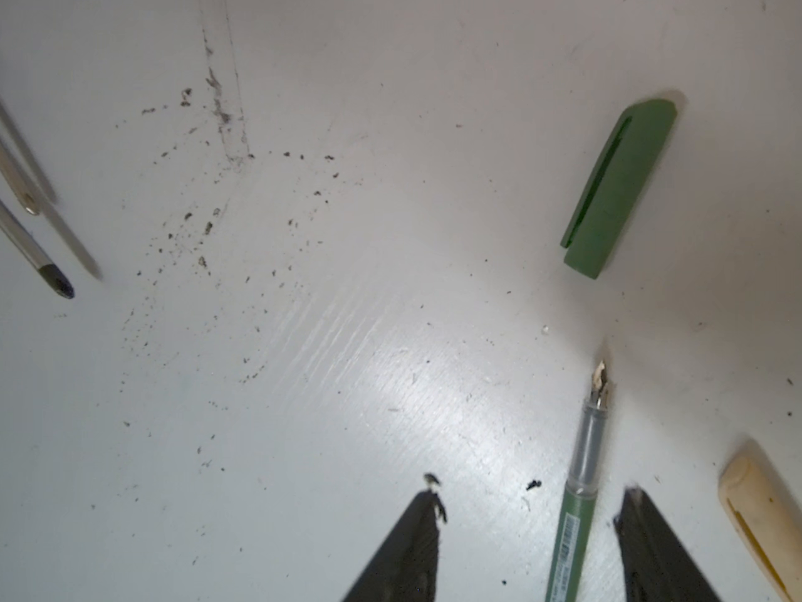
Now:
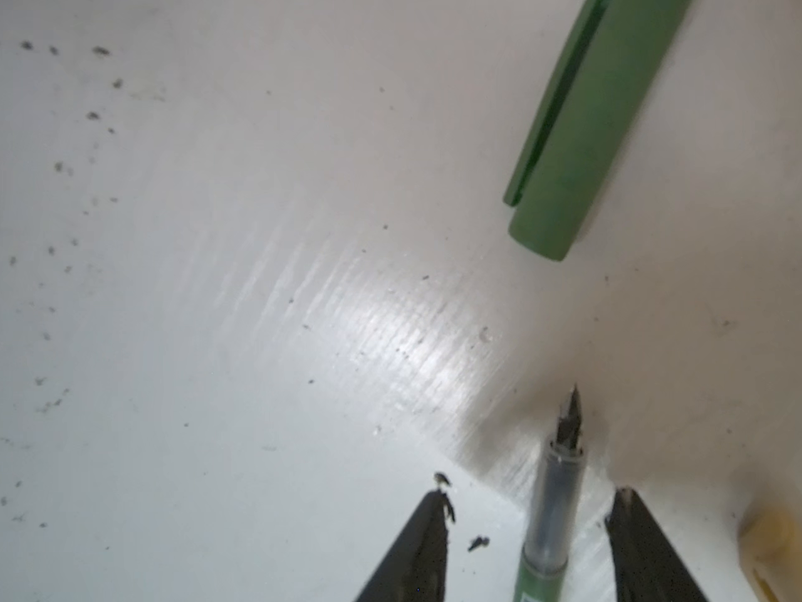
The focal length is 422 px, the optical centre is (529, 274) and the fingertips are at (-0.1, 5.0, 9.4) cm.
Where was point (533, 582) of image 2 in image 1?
[574, 502]
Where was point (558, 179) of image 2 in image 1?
[593, 232]
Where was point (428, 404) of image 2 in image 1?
[506, 377]
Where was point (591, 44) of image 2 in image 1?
[612, 159]
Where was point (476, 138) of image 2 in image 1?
[544, 209]
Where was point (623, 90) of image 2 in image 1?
[630, 183]
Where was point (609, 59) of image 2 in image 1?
[622, 167]
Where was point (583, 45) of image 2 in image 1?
[607, 159]
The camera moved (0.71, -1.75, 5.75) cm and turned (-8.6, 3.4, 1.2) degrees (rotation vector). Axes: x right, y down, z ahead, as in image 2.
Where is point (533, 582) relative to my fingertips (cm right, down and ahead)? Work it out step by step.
In image 1: (574, 502)
Lens distortion: small
With the camera's turn undone = (574, 502) rotated by (8.6, -3.4, -1.2) degrees = (550, 424)
Disparity in y = 424 - 582 = -158 px
Pixels from centre = 424 - 274 = 150 px
Depth = (focal length * move down - pixels from centre * move ahead) / disparity = (422 * (-1.75) - 150 * 5.75) / (-158) = (-738.5 - 862.5) / (-158) = -1601 / (-158) = 10.1 cm
Right of the camera ~ 0.1 cm
Down from the camera ~ 6.9 cm
From the fingertips = (right, down, depth) - fingertips = (0.1, 6.9, 10.1) - (-0.1, 5.0, 9.4) = (0.2, 1.9, 0.7) cm
Between the fingers? no
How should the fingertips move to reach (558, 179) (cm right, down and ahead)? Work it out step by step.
In image 1: (593, 232)
Lens distortion: small, but non-square pixels can throw off triangulation
Depth by eye ~ 8.0 cm
Right of the camera = (x - centre x) * depth / focal length = (558 - 529) * 8.0 / 422 = 0.5 cm
Down from the camera = (y - centre y) * depth / focal length = (179 - 274) * 8.0 / 422 = -1.8 cm
From the fingertips = (right, down, depth) - fingertips = (0.5, -1.8, 8.0) - (-0.1, 5.0, 9.4) = (0.6, -6.8, -1.4) cm
Between the fingers? no
